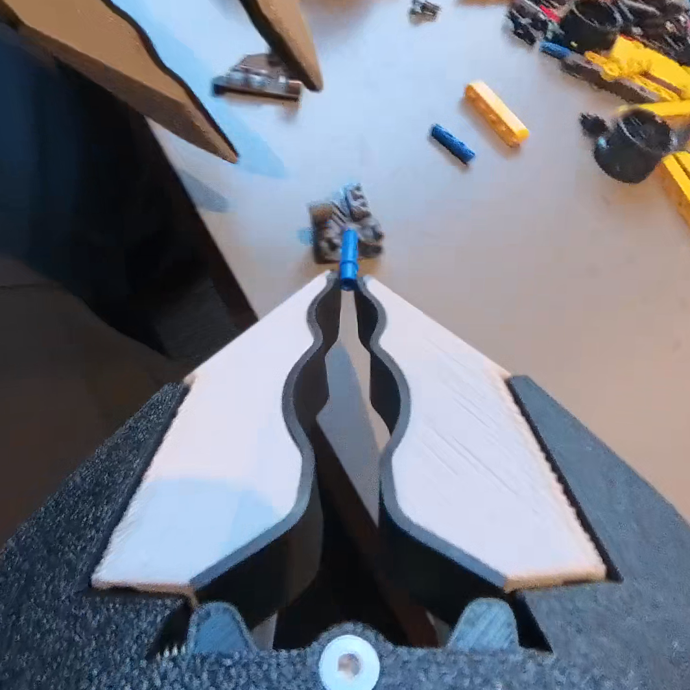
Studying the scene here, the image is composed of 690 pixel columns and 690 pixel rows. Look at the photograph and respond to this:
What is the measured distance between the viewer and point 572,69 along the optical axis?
10.96 inches

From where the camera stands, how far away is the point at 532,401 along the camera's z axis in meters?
0.092

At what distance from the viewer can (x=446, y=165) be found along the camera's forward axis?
0.230 metres

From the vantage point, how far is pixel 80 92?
1.040ft

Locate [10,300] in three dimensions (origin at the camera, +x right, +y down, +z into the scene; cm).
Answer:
(-16.0, -2.3, 25.4)

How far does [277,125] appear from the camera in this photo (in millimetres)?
221

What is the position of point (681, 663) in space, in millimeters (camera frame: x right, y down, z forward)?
(36, 34, 56)

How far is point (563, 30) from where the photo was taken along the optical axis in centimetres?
28.4

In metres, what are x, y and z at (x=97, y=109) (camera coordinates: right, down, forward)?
(-0.151, -0.146, 0.320)

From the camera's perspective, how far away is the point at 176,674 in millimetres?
52

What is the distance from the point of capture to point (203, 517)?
0.072m

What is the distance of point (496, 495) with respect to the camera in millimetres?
74
